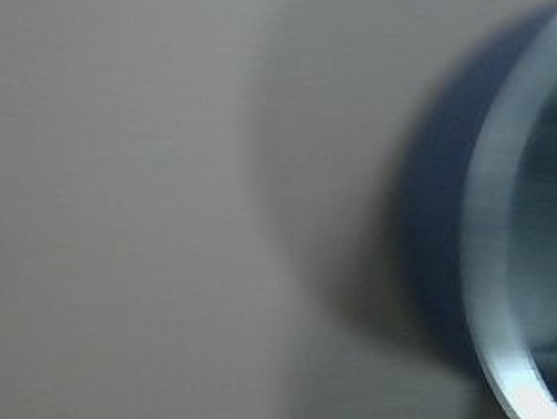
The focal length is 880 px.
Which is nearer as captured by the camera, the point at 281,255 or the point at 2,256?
the point at 2,256

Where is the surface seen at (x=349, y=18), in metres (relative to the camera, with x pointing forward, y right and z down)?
(0.330, 0.026, -0.070)

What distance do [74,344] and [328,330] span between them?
3.72 inches

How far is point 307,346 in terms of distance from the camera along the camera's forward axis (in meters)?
0.331

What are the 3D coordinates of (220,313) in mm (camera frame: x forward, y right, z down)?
(323, -21, 38)

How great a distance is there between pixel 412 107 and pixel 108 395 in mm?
155

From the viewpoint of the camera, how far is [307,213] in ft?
1.080

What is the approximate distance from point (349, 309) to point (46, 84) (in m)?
0.138

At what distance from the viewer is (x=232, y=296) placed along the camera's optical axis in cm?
32.4

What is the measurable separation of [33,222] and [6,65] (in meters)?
0.056

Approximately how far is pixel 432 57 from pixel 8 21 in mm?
155

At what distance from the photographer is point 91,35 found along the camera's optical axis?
31.0 cm

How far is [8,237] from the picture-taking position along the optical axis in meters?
0.305

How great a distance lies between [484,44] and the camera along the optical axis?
34.1 centimetres

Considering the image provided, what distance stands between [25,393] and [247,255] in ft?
0.310

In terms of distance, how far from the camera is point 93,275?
1.025 feet

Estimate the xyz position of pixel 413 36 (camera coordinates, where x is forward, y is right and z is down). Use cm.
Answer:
(33.5, 5.0, -6.4)

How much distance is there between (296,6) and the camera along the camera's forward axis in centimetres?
32.6

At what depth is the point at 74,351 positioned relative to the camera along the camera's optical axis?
1.021ft

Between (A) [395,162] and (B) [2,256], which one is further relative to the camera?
(A) [395,162]
